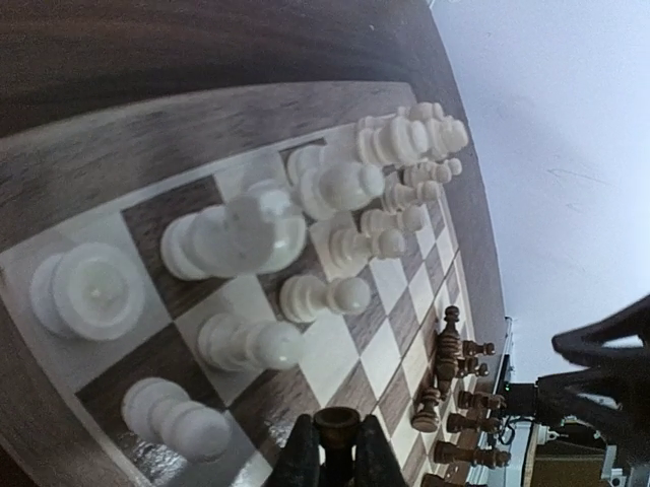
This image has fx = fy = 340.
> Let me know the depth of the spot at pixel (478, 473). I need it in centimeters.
42.2 cm
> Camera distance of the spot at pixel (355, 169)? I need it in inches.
3.2 in
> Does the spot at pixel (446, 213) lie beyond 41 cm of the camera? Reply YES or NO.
NO
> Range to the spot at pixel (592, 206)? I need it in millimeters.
523 mm
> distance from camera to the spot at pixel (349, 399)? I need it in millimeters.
133 mm
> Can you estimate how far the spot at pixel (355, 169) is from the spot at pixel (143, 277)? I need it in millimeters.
57 mm
